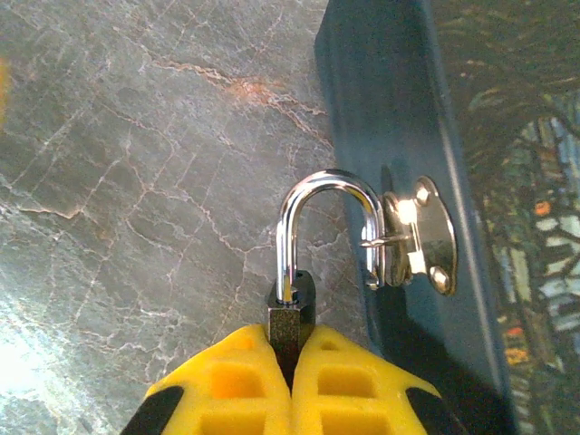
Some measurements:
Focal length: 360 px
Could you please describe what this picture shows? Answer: A yellow gripper holds an open padlock whose silvery shackle is by the metal clasp of a dark blue-green box with a colourful picture on top, all on a grey veined surface.
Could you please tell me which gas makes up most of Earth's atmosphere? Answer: Nitrogen
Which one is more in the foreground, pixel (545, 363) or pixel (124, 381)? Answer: pixel (545, 363)
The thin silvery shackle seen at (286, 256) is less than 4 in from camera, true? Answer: yes
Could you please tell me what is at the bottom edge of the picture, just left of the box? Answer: It is a pair of yellow gripper fingers with dark parts at their outer edges.
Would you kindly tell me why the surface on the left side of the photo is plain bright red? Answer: The surface is actually grey with pale and rusty vein-like lines, not plain bright red.
